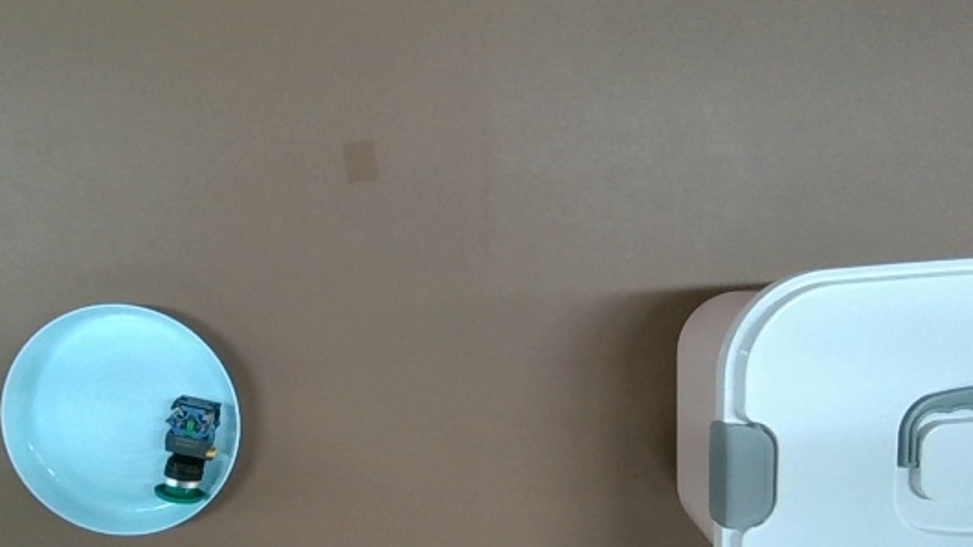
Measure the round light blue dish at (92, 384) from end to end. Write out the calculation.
True size ≈ 18.4 cm
Opposite edges: (2, 420), (239, 420)
Size in pixels = 239 − 2 = 237 px
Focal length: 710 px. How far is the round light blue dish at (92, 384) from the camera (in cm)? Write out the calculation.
Depth = focal length × true size / size in pixels = 710 × 18.4 / 237 = 55.1 cm
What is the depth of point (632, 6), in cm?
52.4
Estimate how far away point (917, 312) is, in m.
0.40
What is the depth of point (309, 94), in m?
0.53
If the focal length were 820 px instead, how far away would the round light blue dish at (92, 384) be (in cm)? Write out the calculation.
Depth = focal length × true size / size in pixels = 820 × 18.4 / 237 = 63.7 cm
